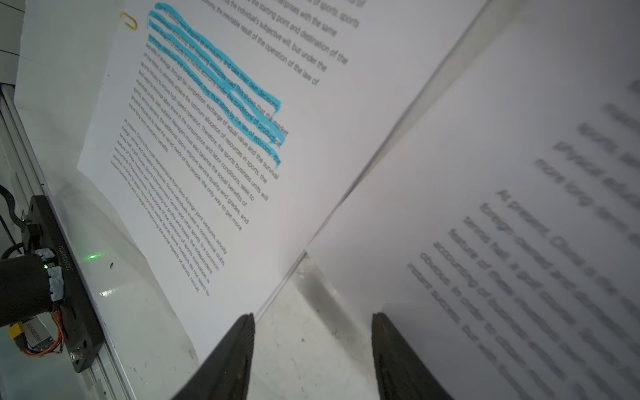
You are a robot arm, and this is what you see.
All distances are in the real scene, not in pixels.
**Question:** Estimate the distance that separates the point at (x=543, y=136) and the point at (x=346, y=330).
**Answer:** 4.0 in

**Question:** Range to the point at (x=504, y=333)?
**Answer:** 3.0 in

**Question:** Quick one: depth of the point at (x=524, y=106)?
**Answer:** 2.8 in

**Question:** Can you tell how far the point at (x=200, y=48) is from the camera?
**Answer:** 5.2 in

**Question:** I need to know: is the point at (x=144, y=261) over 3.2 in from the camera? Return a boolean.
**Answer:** true

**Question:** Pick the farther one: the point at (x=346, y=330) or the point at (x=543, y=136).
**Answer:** the point at (x=346, y=330)

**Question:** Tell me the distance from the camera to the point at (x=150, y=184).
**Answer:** 6.6 in

